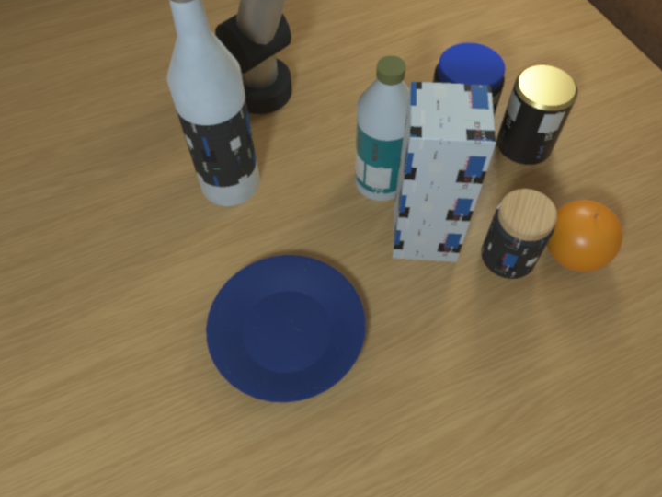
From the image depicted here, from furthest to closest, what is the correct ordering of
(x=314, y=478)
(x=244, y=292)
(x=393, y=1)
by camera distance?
(x=393, y=1) → (x=244, y=292) → (x=314, y=478)

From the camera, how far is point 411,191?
2.050ft

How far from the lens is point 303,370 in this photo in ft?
2.190

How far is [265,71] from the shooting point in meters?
0.818

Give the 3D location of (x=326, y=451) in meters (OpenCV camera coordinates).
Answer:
(-0.004, 0.204, 0.629)

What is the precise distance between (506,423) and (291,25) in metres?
0.658

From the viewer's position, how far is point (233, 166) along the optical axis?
0.721 m

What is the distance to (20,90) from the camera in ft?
2.919

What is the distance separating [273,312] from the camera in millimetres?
703

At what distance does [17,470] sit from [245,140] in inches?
16.30

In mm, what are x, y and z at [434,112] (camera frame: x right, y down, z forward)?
(95, -125, 571)

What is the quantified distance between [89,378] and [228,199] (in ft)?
0.855

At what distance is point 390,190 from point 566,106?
0.227 metres

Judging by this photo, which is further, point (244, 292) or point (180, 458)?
point (244, 292)

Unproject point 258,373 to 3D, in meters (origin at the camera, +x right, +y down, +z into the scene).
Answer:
(-0.077, 0.133, 0.663)

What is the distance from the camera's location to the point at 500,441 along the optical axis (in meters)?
0.632

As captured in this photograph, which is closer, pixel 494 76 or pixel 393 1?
pixel 494 76

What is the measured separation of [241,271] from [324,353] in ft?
0.438

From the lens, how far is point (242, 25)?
2.441 ft

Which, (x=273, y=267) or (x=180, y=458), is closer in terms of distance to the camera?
(x=180, y=458)

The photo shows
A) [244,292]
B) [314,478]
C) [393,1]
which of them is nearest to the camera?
[314,478]

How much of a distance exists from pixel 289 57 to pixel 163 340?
1.523 ft

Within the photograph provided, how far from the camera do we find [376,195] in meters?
0.777
